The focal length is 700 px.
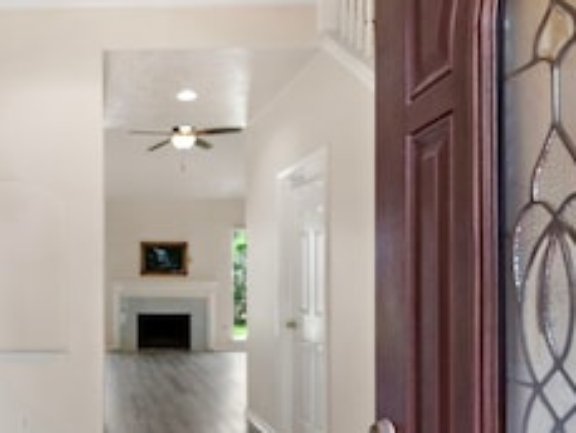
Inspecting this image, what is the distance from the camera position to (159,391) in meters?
8.08

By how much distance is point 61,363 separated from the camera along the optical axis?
4221 mm

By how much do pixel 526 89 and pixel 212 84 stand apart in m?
4.45

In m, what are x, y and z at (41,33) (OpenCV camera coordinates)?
(-1.58, -1.17, 4.31)

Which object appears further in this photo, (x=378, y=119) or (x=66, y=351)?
(x=66, y=351)

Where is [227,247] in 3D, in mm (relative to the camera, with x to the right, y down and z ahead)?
(-1197, 600, 13102)

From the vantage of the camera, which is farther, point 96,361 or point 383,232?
point 96,361

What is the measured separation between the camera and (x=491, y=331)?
0.97m

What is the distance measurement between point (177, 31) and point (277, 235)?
1.86 m

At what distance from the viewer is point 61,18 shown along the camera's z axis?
4355mm

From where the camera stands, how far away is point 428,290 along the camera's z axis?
43.4 inches

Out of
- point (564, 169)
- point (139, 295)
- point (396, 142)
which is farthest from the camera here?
point (139, 295)

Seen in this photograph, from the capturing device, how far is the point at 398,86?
1248 millimetres

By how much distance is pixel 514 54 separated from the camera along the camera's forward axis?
3.24 ft

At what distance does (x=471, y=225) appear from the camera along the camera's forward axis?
0.99 meters

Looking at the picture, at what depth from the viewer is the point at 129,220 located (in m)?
12.6

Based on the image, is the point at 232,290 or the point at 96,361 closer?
the point at 96,361

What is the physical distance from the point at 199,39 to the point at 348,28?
0.90 metres

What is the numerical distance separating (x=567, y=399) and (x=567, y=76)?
1.19ft

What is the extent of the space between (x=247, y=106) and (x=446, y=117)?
16.6 feet

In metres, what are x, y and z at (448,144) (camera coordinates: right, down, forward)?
(0.20, -0.09, 1.07)

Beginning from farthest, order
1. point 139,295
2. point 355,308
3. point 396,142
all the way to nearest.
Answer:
point 139,295
point 355,308
point 396,142

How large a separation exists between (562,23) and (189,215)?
40.1ft
